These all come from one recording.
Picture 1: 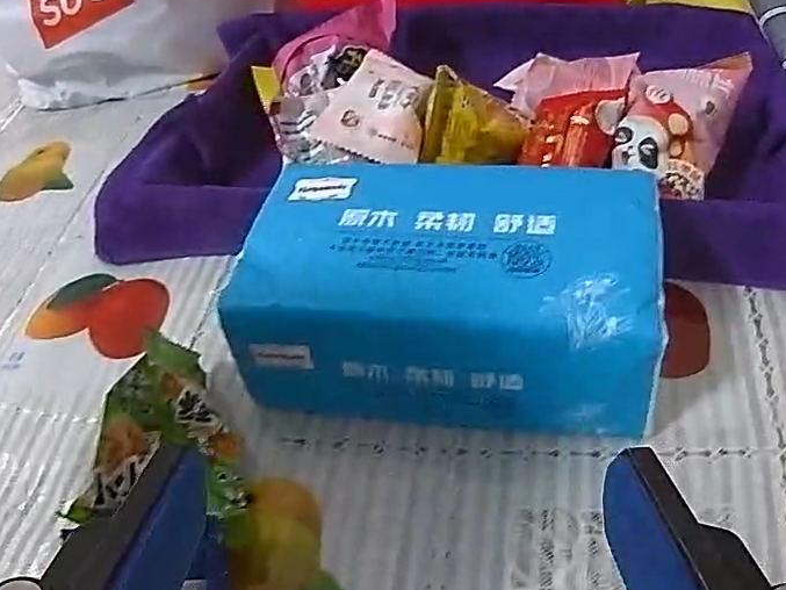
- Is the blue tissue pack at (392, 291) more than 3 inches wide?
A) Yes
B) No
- A) Yes
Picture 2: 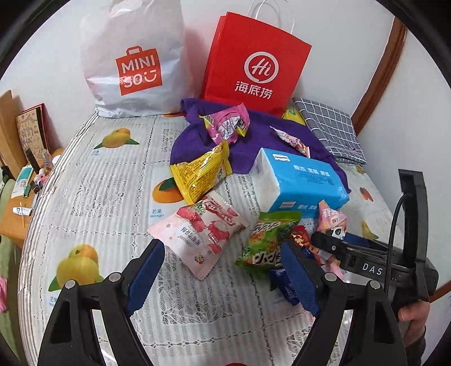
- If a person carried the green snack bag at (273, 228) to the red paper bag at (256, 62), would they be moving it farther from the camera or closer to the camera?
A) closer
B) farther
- B) farther
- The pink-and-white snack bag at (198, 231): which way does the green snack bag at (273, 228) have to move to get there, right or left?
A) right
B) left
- B) left
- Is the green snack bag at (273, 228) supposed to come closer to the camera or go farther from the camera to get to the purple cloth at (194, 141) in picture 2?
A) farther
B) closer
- A) farther
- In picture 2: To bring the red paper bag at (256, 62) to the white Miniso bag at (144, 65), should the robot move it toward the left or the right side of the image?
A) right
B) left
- B) left
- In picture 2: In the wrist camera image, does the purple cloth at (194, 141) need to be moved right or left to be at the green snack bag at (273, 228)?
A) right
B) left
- A) right
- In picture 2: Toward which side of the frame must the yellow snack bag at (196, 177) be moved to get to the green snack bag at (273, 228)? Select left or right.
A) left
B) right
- B) right
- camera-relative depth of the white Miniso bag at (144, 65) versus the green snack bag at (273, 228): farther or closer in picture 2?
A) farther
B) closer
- A) farther
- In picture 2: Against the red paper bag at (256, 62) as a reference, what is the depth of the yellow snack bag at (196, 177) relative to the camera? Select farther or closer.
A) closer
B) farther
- A) closer
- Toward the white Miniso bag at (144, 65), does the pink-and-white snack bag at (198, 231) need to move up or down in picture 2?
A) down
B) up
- B) up
